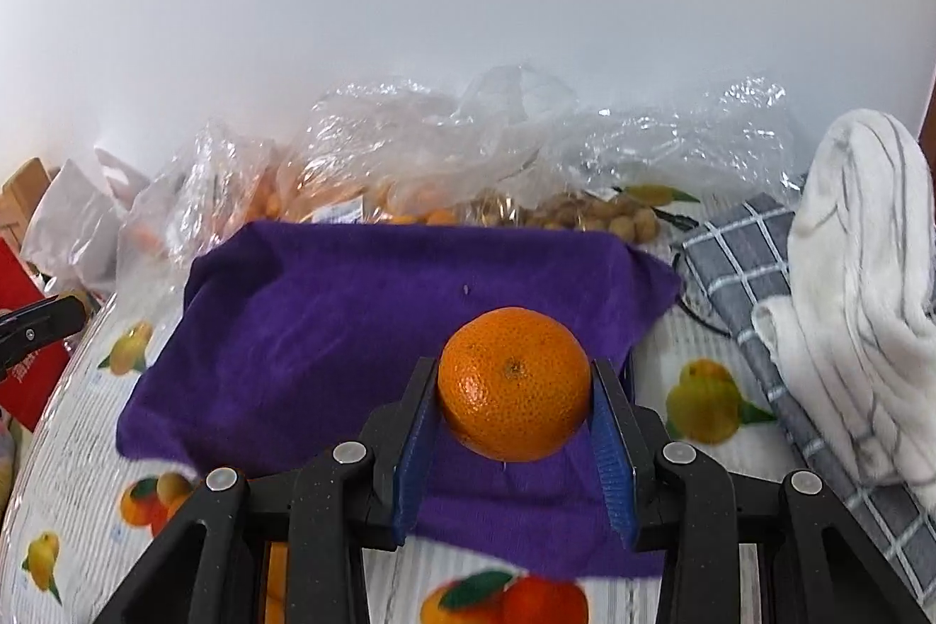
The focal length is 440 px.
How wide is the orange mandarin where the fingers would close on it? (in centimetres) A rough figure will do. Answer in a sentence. It's about 4 centimetres across.
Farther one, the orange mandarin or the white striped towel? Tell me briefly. The white striped towel.
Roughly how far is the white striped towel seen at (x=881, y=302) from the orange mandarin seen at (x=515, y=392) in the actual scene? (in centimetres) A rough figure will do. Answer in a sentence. The distance is about 22 centimetres.
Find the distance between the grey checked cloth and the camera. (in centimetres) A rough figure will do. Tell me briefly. Roughly 28 centimetres from the viewpoint.
